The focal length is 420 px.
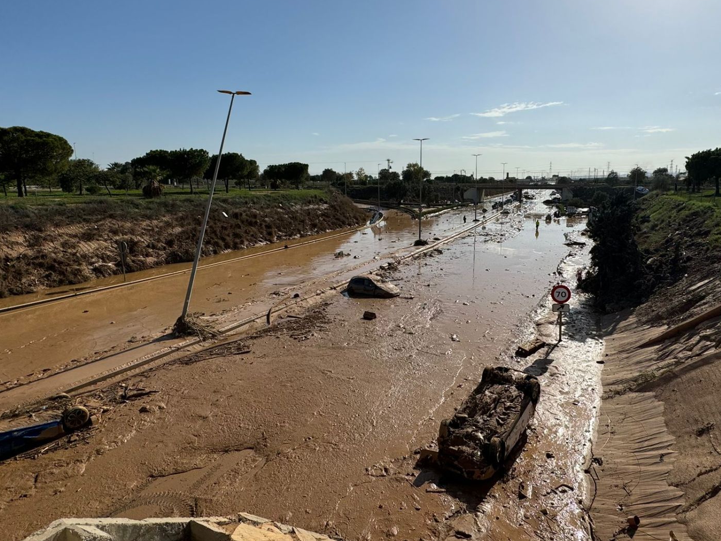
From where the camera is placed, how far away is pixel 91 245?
34579 millimetres

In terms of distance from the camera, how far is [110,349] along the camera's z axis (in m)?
19.4

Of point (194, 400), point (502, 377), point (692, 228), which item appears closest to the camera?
point (502, 377)

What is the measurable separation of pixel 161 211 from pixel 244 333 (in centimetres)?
2749

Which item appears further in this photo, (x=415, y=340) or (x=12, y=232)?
(x=12, y=232)

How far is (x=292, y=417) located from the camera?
13333mm

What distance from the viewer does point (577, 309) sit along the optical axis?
72.8 ft

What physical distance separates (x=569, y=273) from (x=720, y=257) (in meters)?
13.7

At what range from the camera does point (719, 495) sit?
7511 mm

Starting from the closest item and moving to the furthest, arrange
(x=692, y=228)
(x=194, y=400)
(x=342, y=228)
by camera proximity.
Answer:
(x=194, y=400) < (x=692, y=228) < (x=342, y=228)

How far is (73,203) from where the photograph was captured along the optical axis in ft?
126

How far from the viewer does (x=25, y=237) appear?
31707mm

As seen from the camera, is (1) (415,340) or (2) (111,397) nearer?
(2) (111,397)

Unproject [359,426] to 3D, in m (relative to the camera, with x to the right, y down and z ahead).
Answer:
(0.06, 4.64, 12.77)

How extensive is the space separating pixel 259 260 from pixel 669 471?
3706 cm

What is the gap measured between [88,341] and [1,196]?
127 ft

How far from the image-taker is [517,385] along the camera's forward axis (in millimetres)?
11909

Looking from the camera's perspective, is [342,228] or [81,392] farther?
[342,228]

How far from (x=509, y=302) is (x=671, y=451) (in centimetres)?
1606

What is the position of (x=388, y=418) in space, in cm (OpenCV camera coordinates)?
(94, 456, 1317)

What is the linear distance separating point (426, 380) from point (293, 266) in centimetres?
2518

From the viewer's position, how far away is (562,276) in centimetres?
3085

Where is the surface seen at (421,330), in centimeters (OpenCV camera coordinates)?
(318, 298, 2081)
